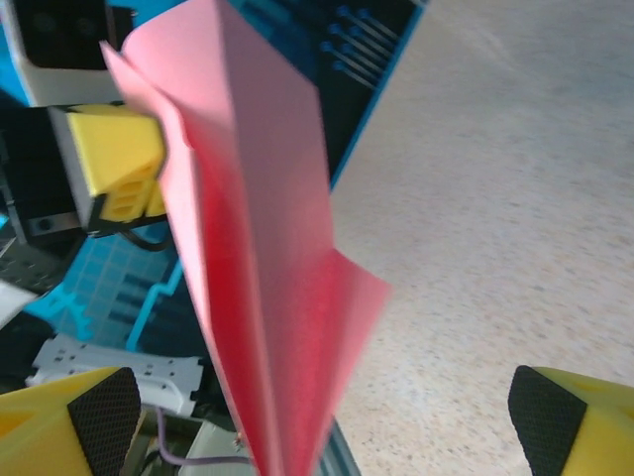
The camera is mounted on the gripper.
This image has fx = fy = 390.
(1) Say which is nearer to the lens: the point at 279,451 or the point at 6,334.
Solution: The point at 279,451.
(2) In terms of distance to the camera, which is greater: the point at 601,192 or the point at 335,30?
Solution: The point at 335,30.
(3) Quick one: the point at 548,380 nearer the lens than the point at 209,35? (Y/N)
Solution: Y.
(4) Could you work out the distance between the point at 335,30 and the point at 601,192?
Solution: 64 centimeters.
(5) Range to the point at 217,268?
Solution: 14 centimeters.
